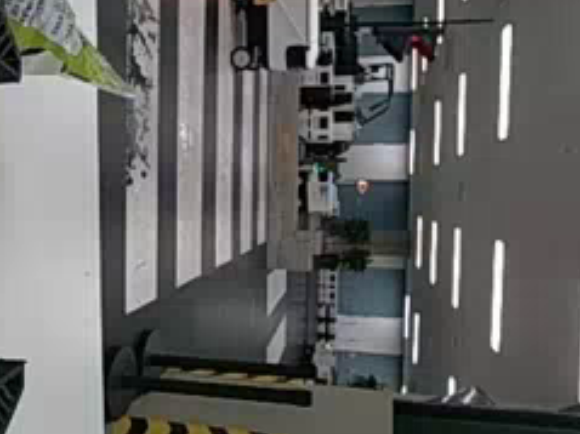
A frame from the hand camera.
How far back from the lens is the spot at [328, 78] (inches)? 365.3 in.
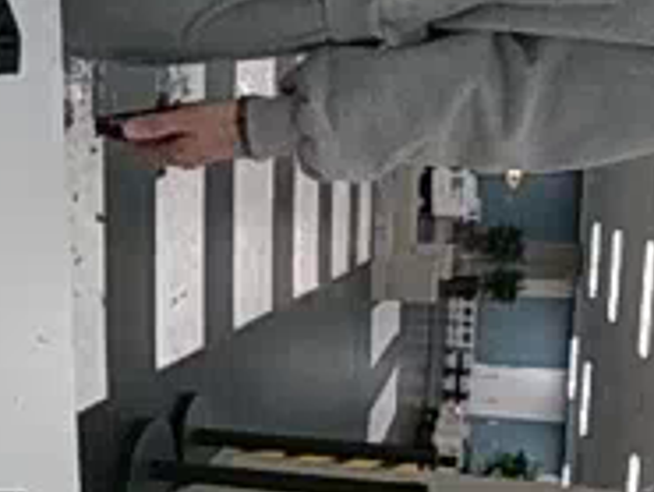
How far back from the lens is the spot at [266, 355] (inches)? 144.2 in.
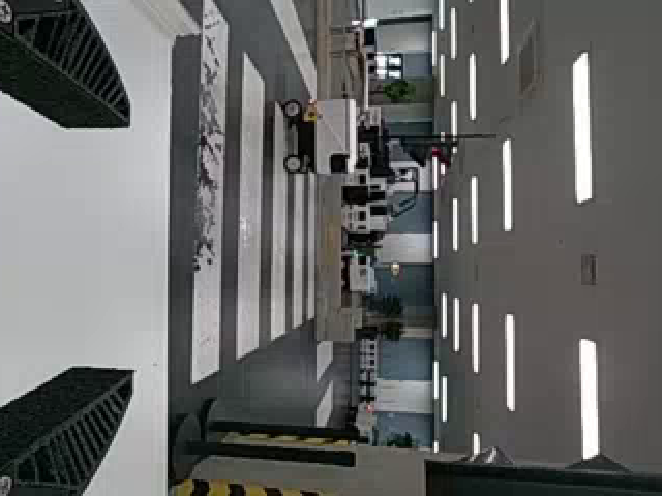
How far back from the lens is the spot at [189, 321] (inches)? 93.1 in.
